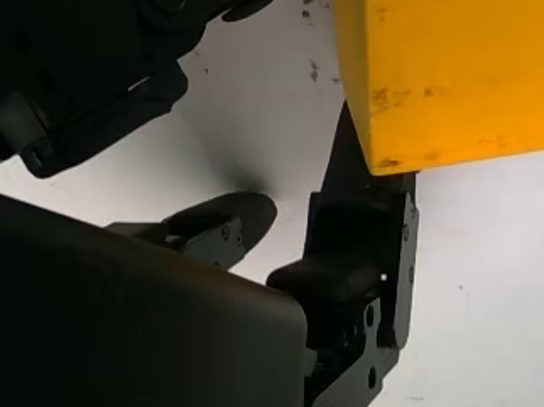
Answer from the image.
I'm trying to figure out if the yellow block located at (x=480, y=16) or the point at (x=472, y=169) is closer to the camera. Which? the yellow block located at (x=480, y=16)
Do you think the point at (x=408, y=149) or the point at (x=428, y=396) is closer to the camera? the point at (x=408, y=149)
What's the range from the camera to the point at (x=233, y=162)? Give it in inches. about 9.1 inches
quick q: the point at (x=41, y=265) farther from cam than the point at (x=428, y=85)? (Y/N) N
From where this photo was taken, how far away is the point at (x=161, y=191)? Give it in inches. about 9.5 inches
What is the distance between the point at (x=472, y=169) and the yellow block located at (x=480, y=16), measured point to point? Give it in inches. about 5.0 inches
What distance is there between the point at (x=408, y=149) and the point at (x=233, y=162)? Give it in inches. about 4.0 inches
